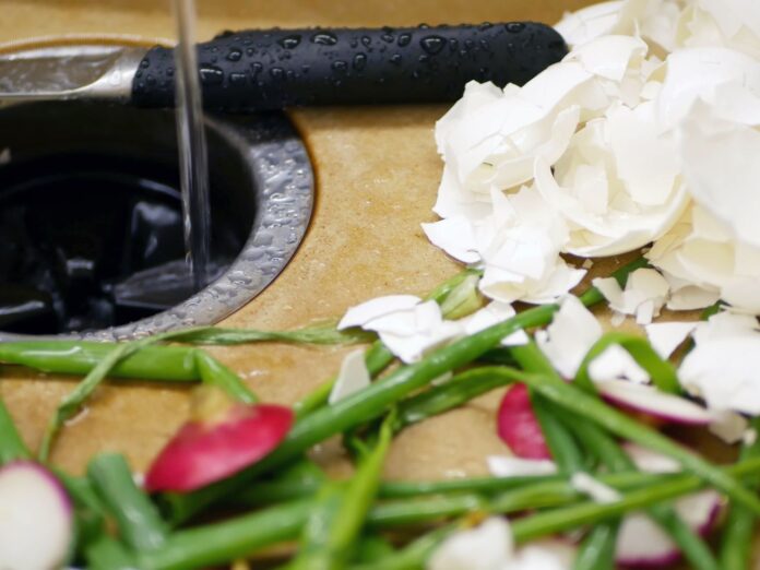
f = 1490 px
Q: Not the length, the width: how wide is the green onion stem at (127, 502)? Reply in plain English.
A: The green onion stem at (127, 502) is approximately 0.7 centimeters in width.
Q: Quick one: depth of the green stalk at (377, 400)? Reply in plain English.
A: The green stalk at (377, 400) is at a depth of 30.0 centimeters.
Q: Estimate the black knife handle at (352, 64)'s real width, not how big it looks in the image. Reply in plain English.
A: The black knife handle at (352, 64) has a width of 1.9 centimeters.
Q: What's the physical length of the black knife handle at (352, 64)? Reply in plain English.
A: The longest visible dimension of the black knife handle at (352, 64) is 11.1 centimeters.
Q: how big is the pink radish slice at (218, 447) lengthwise
Reply in plain English.
A: A ruler laid along the pink radish slice at (218, 447) would read about 3.0 centimeters.
Q: How long is the white radish flesh at (654, 402), measured along its longest visible side? Reply in plain English.
A: Based on the photo, the length of the white radish flesh at (654, 402) is estimated at 2.4 centimeters.
